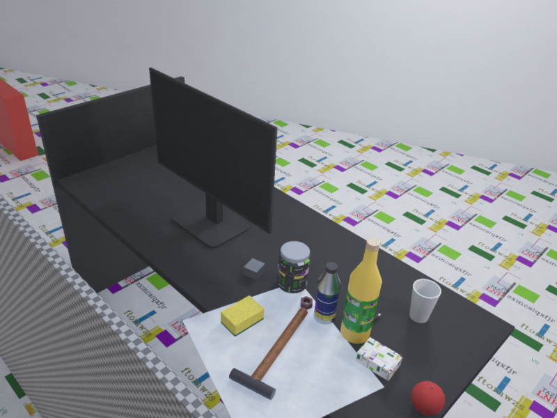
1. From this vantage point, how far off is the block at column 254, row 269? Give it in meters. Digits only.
1.46
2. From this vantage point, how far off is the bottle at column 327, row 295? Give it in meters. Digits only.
1.28
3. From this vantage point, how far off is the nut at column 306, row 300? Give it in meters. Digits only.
1.40
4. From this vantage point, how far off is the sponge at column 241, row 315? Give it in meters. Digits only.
1.30
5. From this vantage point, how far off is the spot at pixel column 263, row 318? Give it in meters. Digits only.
1.34
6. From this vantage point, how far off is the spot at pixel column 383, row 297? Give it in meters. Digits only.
1.44
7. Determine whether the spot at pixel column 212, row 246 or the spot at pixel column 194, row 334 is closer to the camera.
spot at pixel column 194, row 334
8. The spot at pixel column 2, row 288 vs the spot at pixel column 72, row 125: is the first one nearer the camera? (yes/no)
Yes.
